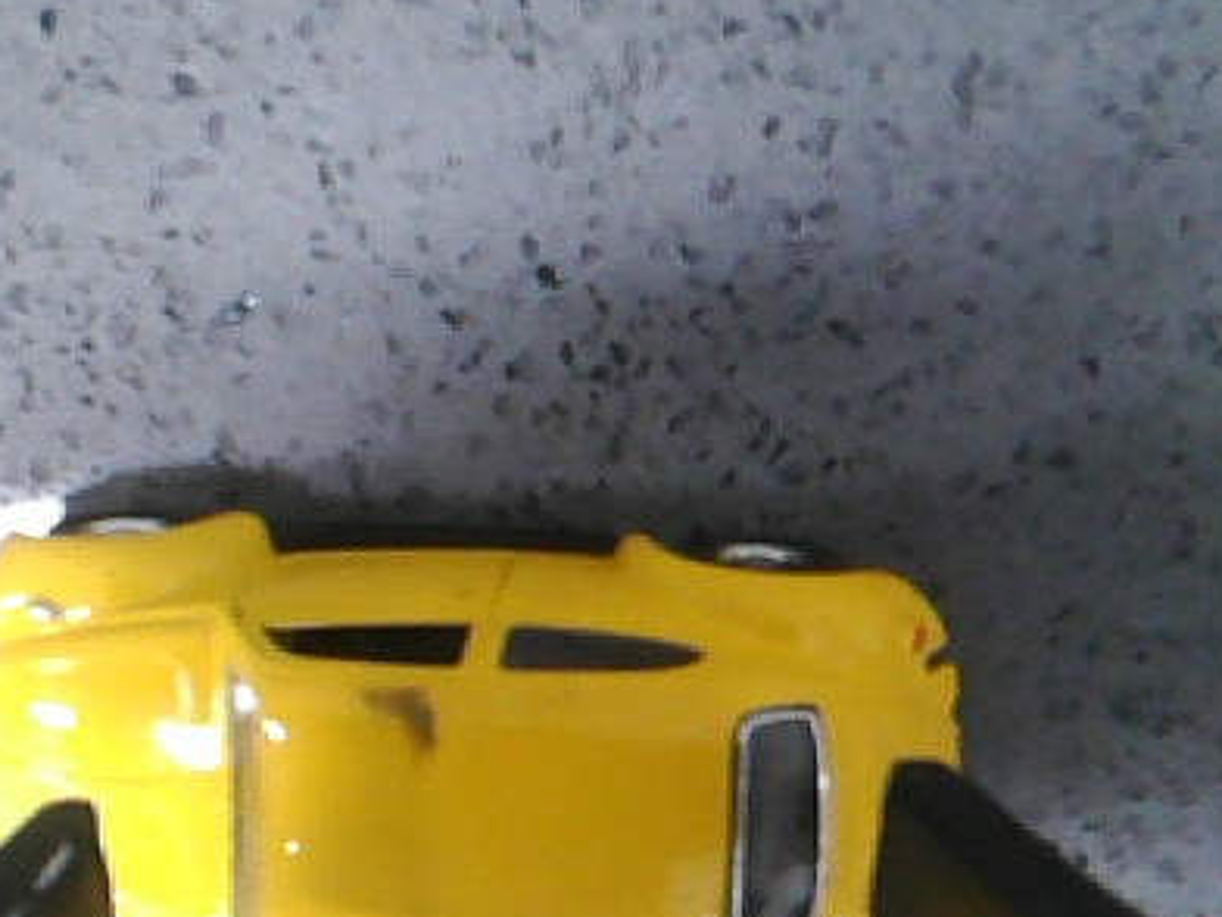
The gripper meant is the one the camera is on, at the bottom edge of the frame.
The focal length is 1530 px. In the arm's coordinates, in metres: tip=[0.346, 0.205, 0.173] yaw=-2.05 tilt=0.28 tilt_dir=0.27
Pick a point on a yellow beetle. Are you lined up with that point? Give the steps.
Yellow beetle: pixel (494, 787)
Spot straight below the gripper: (561, 802)
Error right in the image: about -0.006 m
Error up in the image: about 0.000 m
Image right, in the arm's axes = (cos(yaw), sin(yaw)) = (cos(-2.05), sin(-2.05)) = (-0.461, -0.887)
Image up, in the arm's axes = (-sin(yaw), cos(yaw)) = (0.887, -0.461)
Move = error right * image right + error up * image up = -0.006 * (-0.461, -0.887) + 0.000 * (0.887, -0.461) = (0.003, 0.005) m
Goal = tip + move = (0.346, 0.205) + (0.003, 0.005) = (0.349, 0.210) m
Length of the move = sqrt(0.003^2 + 0.005^2) = 0.006 m
Lined up (within 0.02 m)? 0.006 < 0.02, so yes
